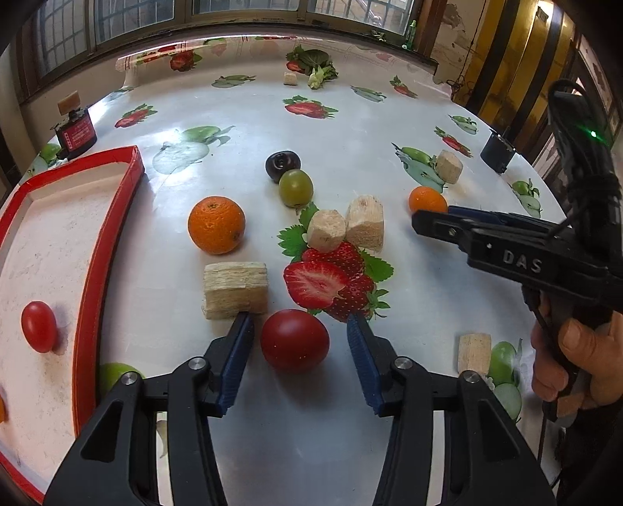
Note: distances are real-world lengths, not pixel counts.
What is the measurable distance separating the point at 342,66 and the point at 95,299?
612 mm

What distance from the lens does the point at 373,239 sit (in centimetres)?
15.5

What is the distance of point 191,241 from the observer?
0.151m

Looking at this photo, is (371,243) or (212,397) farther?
(371,243)

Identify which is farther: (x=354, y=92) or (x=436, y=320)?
(x=354, y=92)

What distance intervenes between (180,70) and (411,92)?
562mm

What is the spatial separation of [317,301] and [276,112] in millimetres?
253

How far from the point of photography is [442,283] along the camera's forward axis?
0.158m

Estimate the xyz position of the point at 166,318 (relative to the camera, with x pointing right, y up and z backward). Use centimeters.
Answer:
(-7.7, -3.7, -12.0)

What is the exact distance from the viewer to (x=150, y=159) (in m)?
0.197

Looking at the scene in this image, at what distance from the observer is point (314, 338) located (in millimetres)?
102

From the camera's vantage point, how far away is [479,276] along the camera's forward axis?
167mm

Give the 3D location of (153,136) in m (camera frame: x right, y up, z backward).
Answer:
(-0.175, 0.142, -0.222)

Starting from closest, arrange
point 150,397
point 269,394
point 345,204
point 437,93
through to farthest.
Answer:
1. point 150,397
2. point 269,394
3. point 345,204
4. point 437,93

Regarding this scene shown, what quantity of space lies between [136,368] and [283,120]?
11.24 inches

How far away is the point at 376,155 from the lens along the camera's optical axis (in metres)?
0.240

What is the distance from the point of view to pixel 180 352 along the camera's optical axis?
0.364 ft

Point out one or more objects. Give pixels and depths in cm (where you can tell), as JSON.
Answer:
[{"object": "green grape", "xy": [295, 188], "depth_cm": 16.2}, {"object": "red jar", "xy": [76, 132]}, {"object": "small orange", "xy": [427, 199], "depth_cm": 17.1}, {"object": "dark plum", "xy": [282, 164], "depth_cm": 17.3}, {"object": "small red tomato", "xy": [39, 327]}, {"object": "red-rimmed tray", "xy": [109, 248], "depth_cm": 12.2}]
